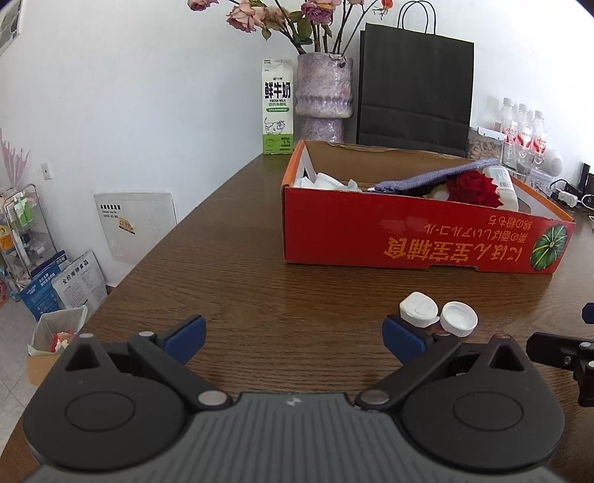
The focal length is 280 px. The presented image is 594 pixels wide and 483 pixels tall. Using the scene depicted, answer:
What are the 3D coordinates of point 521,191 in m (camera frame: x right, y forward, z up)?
(0.327, 0.294, 0.082)

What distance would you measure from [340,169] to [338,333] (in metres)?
0.301

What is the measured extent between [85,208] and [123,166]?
0.367 metres

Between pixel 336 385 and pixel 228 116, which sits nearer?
pixel 336 385

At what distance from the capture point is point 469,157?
1.767 feet

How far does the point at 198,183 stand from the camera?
2.713ft

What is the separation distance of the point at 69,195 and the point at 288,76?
1.112 m

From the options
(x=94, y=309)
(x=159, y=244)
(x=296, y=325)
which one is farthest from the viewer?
(x=94, y=309)

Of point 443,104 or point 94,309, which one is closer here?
point 443,104

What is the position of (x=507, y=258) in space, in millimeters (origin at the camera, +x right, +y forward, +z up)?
(216, 221, -10)

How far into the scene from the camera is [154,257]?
0.865 ft

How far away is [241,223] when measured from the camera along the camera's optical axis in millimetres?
327

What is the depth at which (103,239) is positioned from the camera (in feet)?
3.422

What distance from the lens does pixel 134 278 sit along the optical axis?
233 mm

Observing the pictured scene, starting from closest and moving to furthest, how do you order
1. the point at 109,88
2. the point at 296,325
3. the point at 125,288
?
the point at 296,325, the point at 125,288, the point at 109,88

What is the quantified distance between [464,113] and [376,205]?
1.612 feet

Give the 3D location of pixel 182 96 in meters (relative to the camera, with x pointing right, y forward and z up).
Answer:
(-0.331, 0.682, 0.447)

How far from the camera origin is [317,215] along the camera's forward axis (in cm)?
21.8

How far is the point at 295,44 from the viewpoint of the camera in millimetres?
476

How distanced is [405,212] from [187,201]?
80.6 cm

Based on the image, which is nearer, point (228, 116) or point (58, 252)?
point (228, 116)

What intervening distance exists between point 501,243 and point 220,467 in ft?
0.912

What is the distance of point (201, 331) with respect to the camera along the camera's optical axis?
13.1 centimetres
